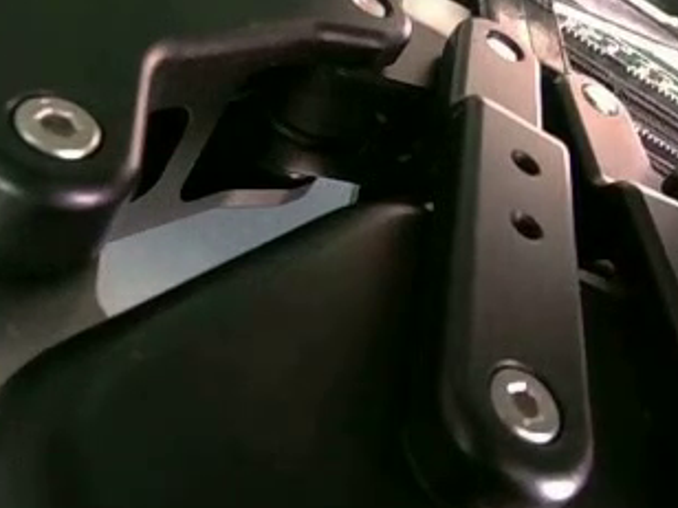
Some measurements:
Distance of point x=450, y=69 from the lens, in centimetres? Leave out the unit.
11.5
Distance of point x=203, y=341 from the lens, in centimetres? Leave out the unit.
7.3
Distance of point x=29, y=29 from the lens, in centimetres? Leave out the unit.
8.5
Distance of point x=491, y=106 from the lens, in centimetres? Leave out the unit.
10.6
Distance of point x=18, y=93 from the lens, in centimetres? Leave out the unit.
7.8
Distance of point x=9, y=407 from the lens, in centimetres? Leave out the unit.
6.4
